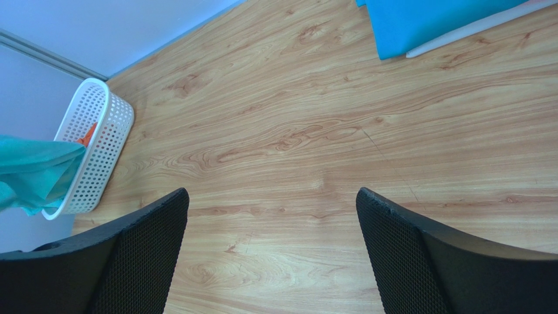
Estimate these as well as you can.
<question>What's nearer the camera in this picture, the spot at pixel (450, 97) or the spot at pixel (21, 46)?</question>
<answer>The spot at pixel (450, 97).</answer>
<question>What's nearer the camera in this picture, the spot at pixel (216, 87) or the spot at pixel (383, 193)?</question>
<answer>The spot at pixel (383, 193).</answer>
<question>What's nearer the camera in this picture, the spot at pixel (387, 172) or the spot at pixel (341, 93)?</question>
<answer>The spot at pixel (387, 172).</answer>
<question>Find the distance between the spot at pixel (414, 152) and the camera. Give it in centimetres. No need to be exact.</question>
<answer>33 cm.</answer>
<question>How long would a straight line from the spot at pixel (450, 97) to the spot at pixel (383, 193) be in centimetres? No need to be exact.</question>
<answer>13 cm.</answer>
